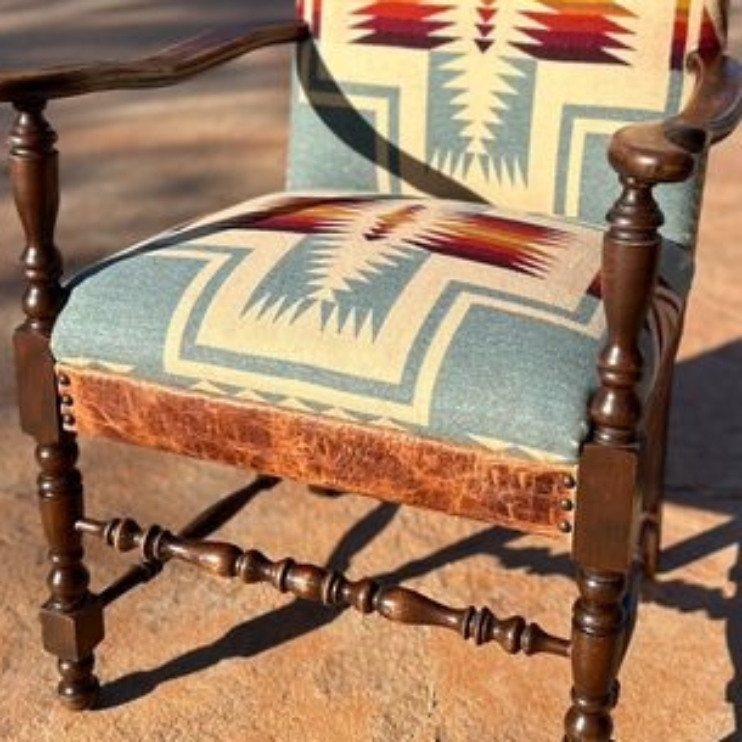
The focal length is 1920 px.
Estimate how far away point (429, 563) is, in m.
2.320
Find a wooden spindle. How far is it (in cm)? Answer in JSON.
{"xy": [42, 409], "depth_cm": 193.6}
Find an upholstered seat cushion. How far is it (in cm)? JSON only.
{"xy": [361, 315], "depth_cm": 180.8}
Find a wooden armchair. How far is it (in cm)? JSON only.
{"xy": [424, 234], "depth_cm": 195.3}
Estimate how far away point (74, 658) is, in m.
2.014
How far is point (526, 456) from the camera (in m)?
1.737
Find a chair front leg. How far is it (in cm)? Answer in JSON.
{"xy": [606, 526], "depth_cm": 173.9}
